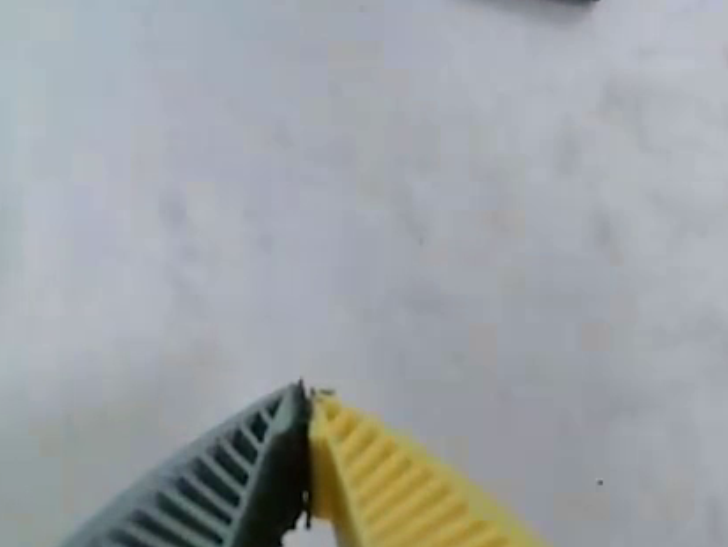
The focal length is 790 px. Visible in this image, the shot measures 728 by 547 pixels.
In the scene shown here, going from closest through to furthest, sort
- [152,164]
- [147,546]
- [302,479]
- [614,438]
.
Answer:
[147,546] < [302,479] < [614,438] < [152,164]

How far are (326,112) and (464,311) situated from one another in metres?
0.063

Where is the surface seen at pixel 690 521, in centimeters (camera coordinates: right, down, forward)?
(6.5, 4.9, 16.2)

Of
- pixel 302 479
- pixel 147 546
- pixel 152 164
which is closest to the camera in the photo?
pixel 147 546

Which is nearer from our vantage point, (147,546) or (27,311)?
(147,546)

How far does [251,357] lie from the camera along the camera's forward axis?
17.8 cm

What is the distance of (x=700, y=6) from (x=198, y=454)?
175mm

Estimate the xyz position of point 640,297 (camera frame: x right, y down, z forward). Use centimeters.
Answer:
(6.2, 0.5, 17.9)

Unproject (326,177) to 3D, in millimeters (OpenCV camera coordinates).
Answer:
(-9, -24, 195)

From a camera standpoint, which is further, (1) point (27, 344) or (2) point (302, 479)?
(1) point (27, 344)

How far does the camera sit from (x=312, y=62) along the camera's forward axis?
0.206 meters

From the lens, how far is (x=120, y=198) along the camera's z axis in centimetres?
19.5

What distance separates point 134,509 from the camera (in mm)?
95

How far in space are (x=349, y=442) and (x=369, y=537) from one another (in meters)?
0.020

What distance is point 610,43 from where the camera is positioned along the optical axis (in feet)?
0.667

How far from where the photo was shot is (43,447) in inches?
6.78

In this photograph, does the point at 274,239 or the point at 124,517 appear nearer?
the point at 124,517

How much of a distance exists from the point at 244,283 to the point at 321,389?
0.103 ft

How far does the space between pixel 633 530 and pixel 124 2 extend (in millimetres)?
182

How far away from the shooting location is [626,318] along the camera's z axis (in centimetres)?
17.8

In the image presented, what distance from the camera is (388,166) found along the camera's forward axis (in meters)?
0.195

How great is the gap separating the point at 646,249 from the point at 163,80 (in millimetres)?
128

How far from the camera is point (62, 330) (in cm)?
18.2
